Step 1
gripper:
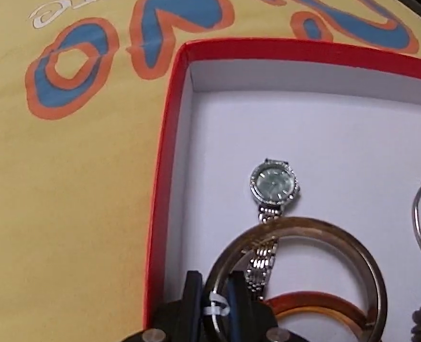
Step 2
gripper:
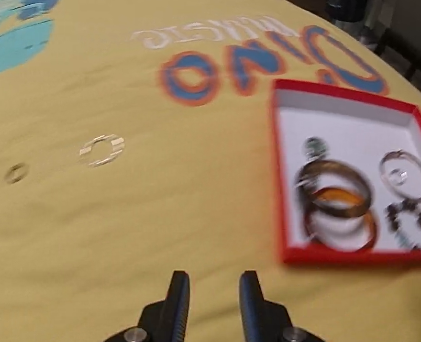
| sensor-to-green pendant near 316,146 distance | 0.297m. |
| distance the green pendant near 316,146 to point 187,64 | 0.206m. |
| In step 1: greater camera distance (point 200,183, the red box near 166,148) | Point 200,183. |
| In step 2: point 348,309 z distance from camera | 0.193m. |
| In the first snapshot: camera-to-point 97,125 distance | 0.167m. |
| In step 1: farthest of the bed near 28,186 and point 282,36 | Point 282,36. |
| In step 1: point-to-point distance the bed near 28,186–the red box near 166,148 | 0.093m. |
